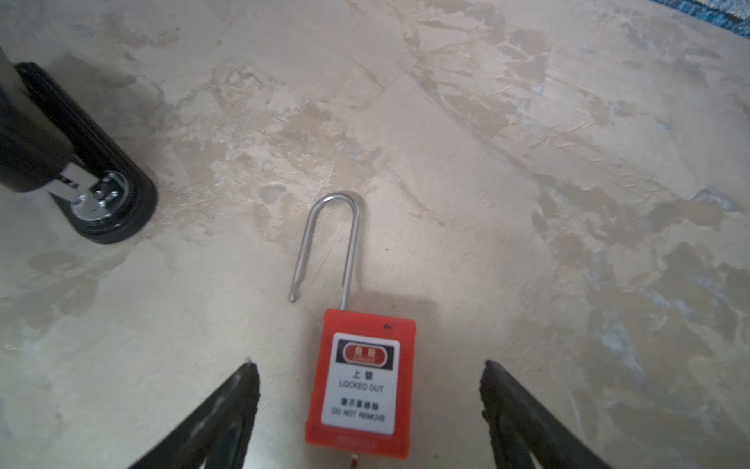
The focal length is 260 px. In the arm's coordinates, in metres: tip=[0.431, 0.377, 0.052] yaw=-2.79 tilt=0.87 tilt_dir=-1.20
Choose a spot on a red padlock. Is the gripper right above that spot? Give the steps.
Red padlock: at (361, 381)
Going straight down, the gripper lands at: (368, 379)
Gap right in the image ~ -0.004 m
Gap up in the image ~ -0.001 m
Image right, in the arm's axes = (cos(yaw), sin(yaw)) = (cos(-2.79), sin(-2.79)) = (-0.939, -0.344)
Image up, in the arm's axes = (-sin(yaw), cos(yaw)) = (0.344, -0.939)
Move = gap right * image right + gap up * image up = -0.004 * (-0.939, -0.344) + (-0.001) * (0.344, -0.939) = (0.003, 0.002) m
Target = tip + move = (0.431, 0.377) + (0.003, 0.002) = (0.434, 0.379) m
Length of the move = sqrt(0.003**2 + 0.002**2) = 0.004 m
Lined up (within 0.02 m)? 0.004 < 0.02, so yes
